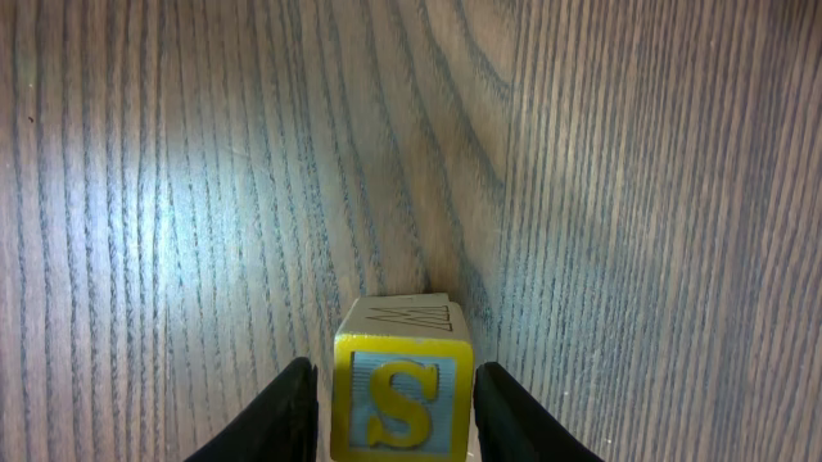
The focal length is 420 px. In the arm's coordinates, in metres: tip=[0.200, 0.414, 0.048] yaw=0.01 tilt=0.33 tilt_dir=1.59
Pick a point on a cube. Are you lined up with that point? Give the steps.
Cube: at (403, 352)
Where the gripper would land: (406, 382)
Error right in the image ~ -0.001 m
Error up in the image ~ 0.011 m
Image right, in the arm's axes = (cos(yaw), sin(yaw)) = (cos(0.01), sin(0.01)) = (1.000, 0.010)
Image up, in the arm's axes = (-sin(yaw), cos(yaw)) = (-0.010, 1.000)
Move = error right * image right + error up * image up = -0.001 * (1.000, 0.010) + 0.011 * (-0.010, 1.000) = (-0.001, 0.011) m
Target = tip + move = (0.200, 0.414) + (-0.001, 0.011) = (0.199, 0.425) m
Length of the move = sqrt((-0.001)**2 + 0.011**2) = 0.011 m
Lined up (within 0.02 m)? 0.011 < 0.02, so yes
